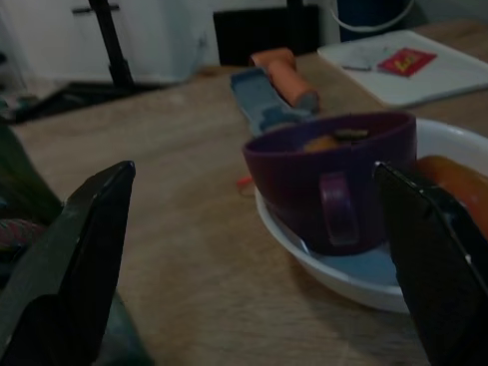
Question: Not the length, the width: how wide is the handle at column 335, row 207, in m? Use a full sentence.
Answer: The real-world width of the handle at column 335, row 207 is close to 0.013m.

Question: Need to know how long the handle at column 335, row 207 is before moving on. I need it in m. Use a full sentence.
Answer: The maximum extent of the handle at column 335, row 207 is roughly 0.033m.

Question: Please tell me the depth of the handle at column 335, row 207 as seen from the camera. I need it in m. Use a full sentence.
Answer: The handle at column 335, row 207 is at a depth of 0.173m.

